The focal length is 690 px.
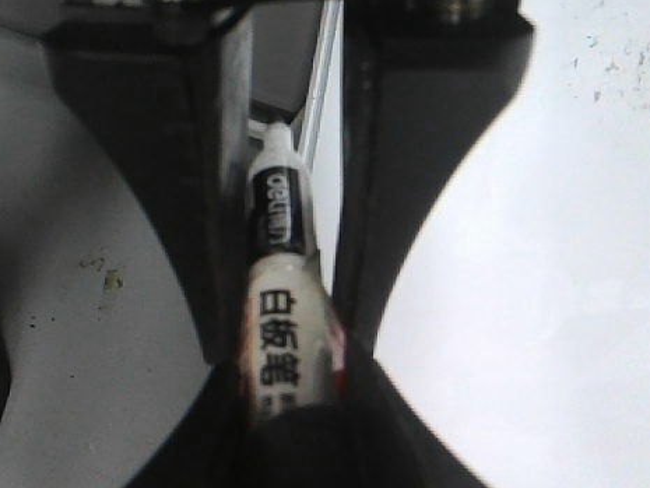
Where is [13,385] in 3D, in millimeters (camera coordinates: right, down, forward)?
(-482, 218, 1050)

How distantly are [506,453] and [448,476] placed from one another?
311 millimetres

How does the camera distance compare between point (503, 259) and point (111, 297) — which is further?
point (111, 297)

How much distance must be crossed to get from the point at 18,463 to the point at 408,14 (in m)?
1.093

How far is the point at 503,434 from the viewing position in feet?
1.232

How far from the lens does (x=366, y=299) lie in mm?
141

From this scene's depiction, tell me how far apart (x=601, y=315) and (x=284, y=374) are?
0.998 feet

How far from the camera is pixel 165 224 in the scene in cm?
12.8

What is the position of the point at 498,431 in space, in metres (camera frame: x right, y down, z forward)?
(0.092, 0.100, 0.378)

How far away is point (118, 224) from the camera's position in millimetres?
1193

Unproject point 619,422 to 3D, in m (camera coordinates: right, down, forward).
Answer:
(0.142, 0.086, 0.346)

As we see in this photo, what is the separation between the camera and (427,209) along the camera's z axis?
12.7cm

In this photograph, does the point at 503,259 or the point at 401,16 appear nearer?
the point at 401,16

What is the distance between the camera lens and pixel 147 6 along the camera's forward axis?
0.104 m

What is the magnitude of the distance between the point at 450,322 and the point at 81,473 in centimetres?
83.4

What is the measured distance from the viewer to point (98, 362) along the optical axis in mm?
1111

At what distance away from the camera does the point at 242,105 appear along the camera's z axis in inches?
5.19

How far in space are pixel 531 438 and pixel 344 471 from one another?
0.313 meters

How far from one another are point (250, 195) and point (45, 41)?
65mm

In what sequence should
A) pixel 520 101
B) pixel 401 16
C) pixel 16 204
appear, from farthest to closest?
pixel 16 204
pixel 520 101
pixel 401 16

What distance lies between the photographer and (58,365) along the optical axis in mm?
1084

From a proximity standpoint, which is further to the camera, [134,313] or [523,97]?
[134,313]

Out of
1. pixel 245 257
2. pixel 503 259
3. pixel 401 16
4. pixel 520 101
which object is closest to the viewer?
pixel 401 16
